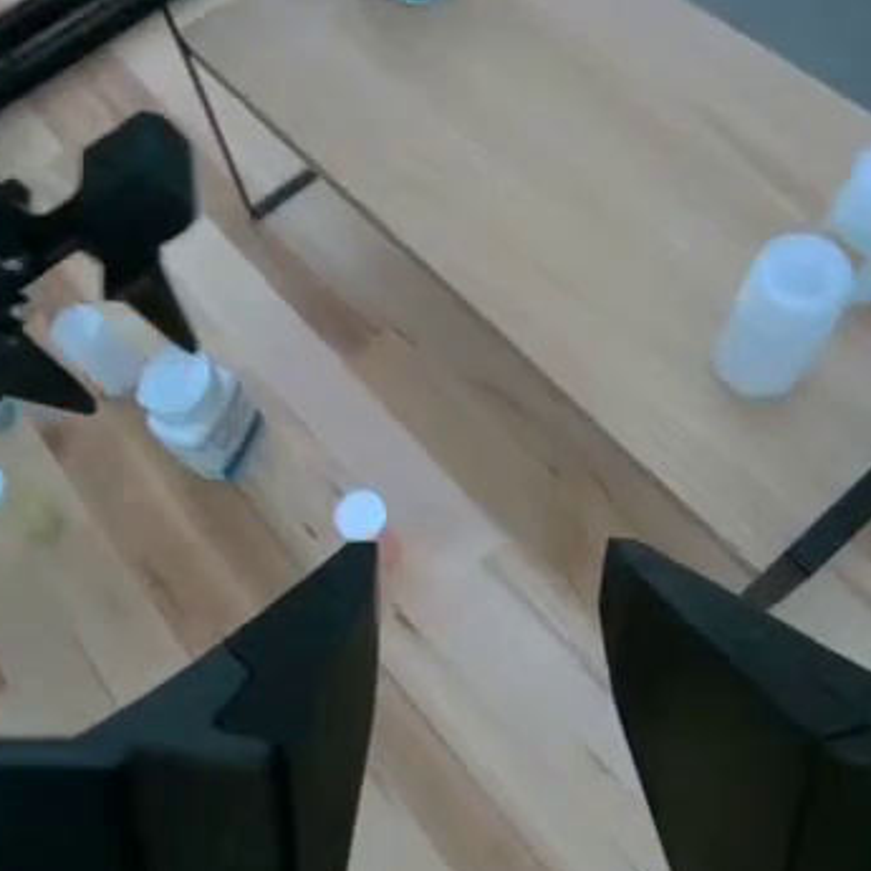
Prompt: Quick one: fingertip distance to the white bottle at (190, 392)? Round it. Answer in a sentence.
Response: The gap between the jaw tips and the white bottle at (190, 392) is about 34 cm.

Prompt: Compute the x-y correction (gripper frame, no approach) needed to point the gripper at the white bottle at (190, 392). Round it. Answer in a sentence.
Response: In the gripper's own frame, pointing the fingers straight at the white bottle at (190, 392) calls for a shift of 13 cm left and 7 cm down.

